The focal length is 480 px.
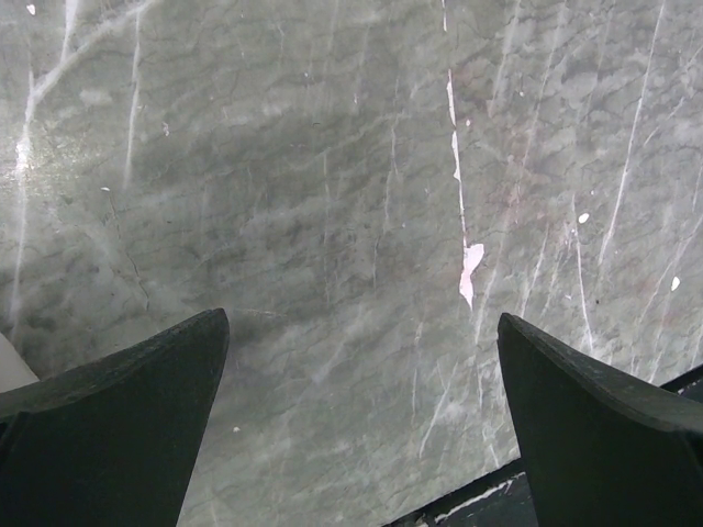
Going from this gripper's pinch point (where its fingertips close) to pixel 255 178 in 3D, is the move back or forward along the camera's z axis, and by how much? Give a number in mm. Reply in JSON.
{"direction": "forward", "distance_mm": 40}

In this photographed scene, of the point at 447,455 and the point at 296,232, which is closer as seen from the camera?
the point at 296,232

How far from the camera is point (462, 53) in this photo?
21.7cm

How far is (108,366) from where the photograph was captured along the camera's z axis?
0.099m

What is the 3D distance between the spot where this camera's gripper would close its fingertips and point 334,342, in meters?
0.068

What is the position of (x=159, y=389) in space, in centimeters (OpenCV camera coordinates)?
(-4.2, 2.7, 10.6)

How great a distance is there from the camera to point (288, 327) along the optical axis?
205 millimetres

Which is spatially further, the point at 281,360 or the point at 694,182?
the point at 694,182

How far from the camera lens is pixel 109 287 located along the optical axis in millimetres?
175

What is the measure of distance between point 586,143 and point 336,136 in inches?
5.87

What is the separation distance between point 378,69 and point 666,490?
0.184 metres

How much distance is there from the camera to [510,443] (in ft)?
0.884

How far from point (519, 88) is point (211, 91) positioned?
148 millimetres

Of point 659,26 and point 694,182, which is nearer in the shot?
point 659,26

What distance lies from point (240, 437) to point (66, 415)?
0.454 feet

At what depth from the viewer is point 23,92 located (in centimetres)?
15.7

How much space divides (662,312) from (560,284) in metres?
0.104

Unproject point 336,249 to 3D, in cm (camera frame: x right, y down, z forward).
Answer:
(-0.6, -0.6, 20.8)

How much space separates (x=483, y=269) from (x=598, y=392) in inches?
6.42

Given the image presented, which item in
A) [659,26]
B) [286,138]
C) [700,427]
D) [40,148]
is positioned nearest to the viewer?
[700,427]

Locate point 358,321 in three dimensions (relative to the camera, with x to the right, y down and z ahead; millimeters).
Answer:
(4, 26, 218)

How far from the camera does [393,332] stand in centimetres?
22.6

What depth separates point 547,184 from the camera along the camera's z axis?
0.250 m

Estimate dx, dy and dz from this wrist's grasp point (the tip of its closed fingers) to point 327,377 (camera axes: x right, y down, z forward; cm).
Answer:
(-1.3, 3.3, 6.7)

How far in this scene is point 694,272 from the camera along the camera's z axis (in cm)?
31.7

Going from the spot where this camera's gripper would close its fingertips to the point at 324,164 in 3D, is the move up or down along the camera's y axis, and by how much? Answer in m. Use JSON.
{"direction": "up", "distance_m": 0.060}

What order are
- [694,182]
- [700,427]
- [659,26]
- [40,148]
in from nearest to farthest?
[700,427] < [40,148] < [659,26] < [694,182]
